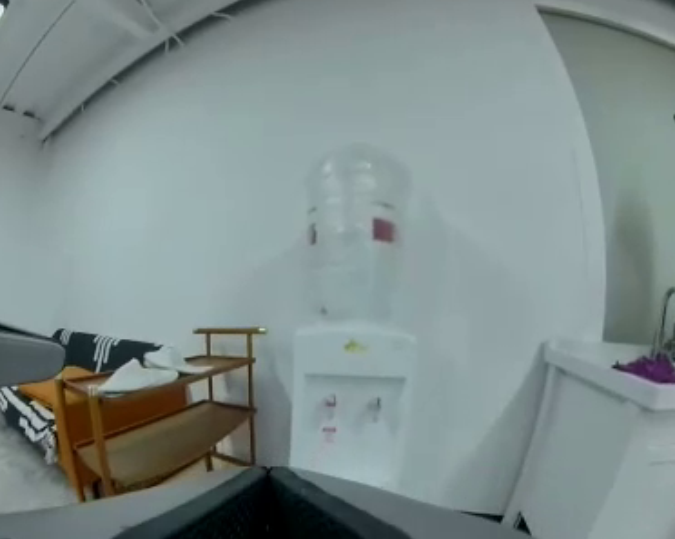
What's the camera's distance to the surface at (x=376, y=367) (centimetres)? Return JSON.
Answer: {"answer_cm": 62.8}
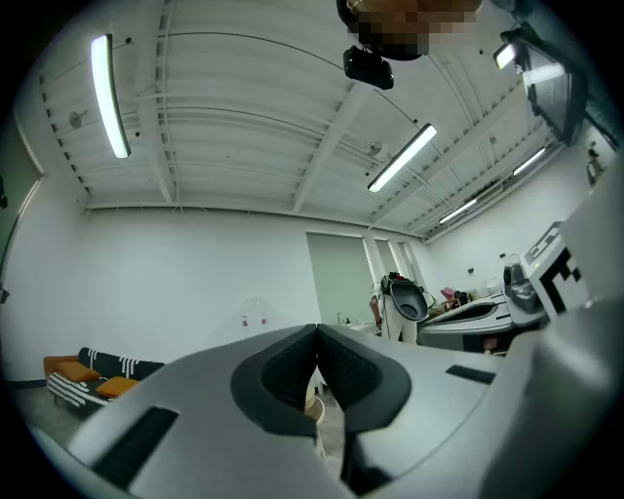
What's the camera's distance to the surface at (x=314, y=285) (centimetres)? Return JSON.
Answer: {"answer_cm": 219.8}
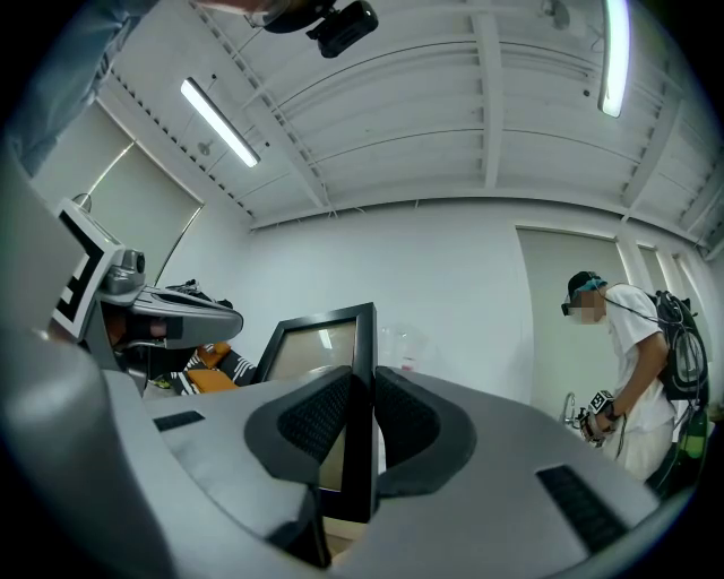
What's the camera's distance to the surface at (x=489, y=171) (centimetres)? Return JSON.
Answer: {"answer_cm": 113.2}
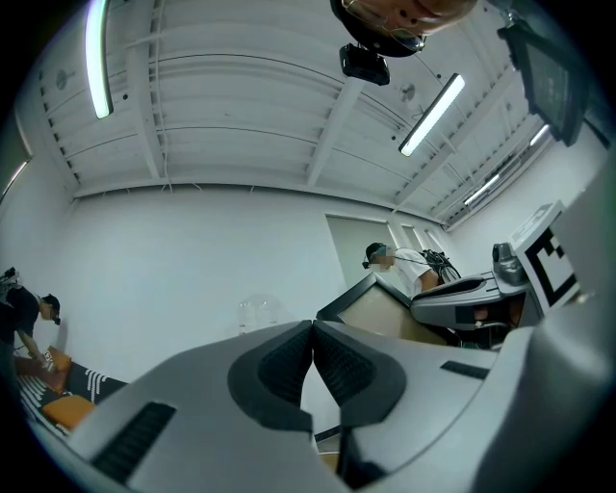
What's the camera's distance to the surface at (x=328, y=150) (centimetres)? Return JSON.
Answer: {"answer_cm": 145.4}
